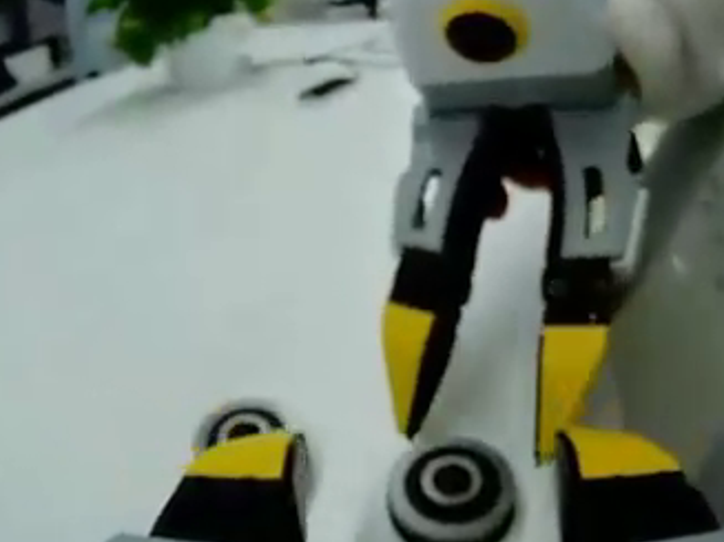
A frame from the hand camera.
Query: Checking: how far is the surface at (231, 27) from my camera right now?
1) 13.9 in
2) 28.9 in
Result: 2
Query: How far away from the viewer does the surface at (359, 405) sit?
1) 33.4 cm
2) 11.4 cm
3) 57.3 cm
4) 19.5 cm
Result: 4
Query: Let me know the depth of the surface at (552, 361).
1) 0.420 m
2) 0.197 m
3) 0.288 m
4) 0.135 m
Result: 4
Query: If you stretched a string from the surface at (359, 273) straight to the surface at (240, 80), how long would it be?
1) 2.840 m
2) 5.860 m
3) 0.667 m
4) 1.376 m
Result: 3
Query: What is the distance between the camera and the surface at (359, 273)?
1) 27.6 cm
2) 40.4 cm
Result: 1
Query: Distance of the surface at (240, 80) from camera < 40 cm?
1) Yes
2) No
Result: 2
